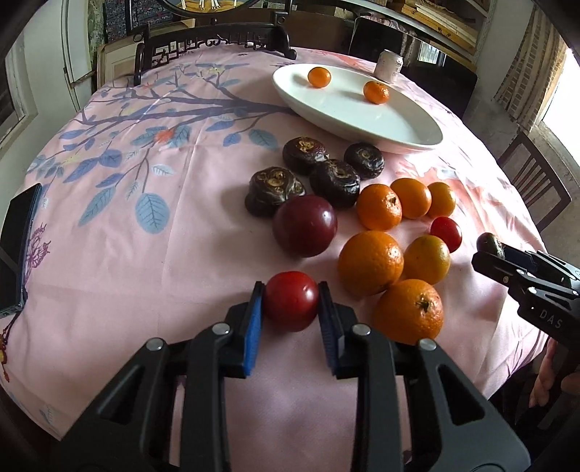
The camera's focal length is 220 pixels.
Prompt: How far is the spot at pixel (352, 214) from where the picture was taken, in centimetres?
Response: 16.9 cm.

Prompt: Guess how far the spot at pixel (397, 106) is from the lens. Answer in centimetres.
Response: 31.1 cm.

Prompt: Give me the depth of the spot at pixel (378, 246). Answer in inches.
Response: 4.5 in.

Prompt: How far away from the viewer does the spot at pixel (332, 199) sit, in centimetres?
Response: 16.2 cm.

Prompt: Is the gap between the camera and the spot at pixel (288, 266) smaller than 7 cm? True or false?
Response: False.

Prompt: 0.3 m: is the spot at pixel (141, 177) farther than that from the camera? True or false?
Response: False.

